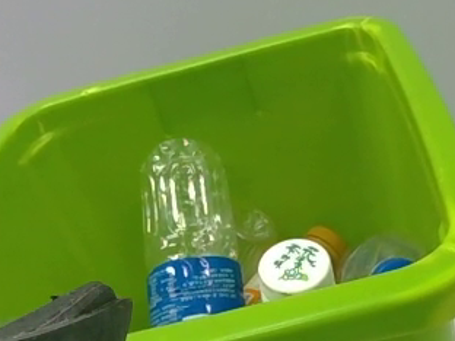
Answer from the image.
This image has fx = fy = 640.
Suppose both were swapped for identical balls at the same spots. Which ball would appear tinier, the plastic bottle seen at (185, 191) or the cap seen at (296, 267)?
=> The plastic bottle.
To make the plastic bottle seen at (185, 191)'s bounding box enclose the cap seen at (296, 267) as well, do you extend it on the left or right side?
=> Right.
To focus on the cap seen at (296, 267) instead of the plastic bottle seen at (185, 191), should a photographer set the lens farther or nearer?
=> Nearer.
Which way would a fan aimed from the cap seen at (296, 267) at the plastic bottle seen at (185, 191) push the air, left or right as seen by the camera?
=> Left.
